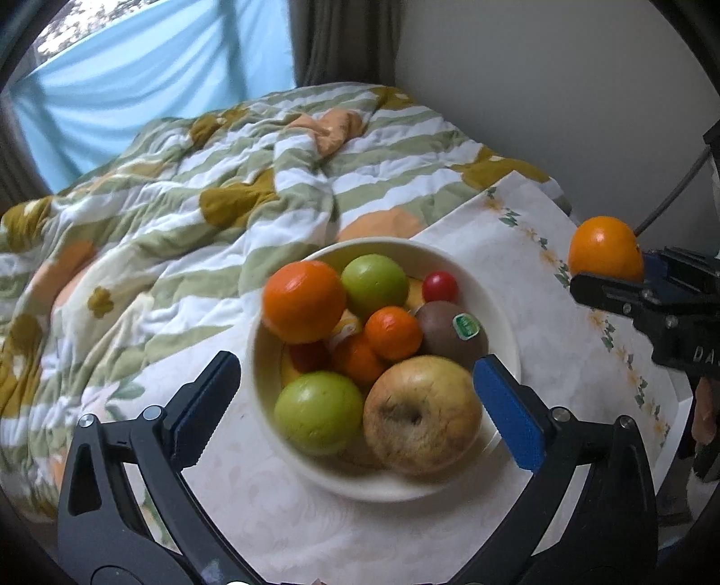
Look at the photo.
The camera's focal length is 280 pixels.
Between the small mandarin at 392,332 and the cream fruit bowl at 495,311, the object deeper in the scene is the cream fruit bowl.
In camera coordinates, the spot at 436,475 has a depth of 139 mm.
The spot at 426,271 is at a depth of 235 mm.
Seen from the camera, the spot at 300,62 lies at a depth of 937 mm.
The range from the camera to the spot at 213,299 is 422 mm.
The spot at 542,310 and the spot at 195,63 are 1382 mm apart.
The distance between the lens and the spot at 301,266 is 175 mm.
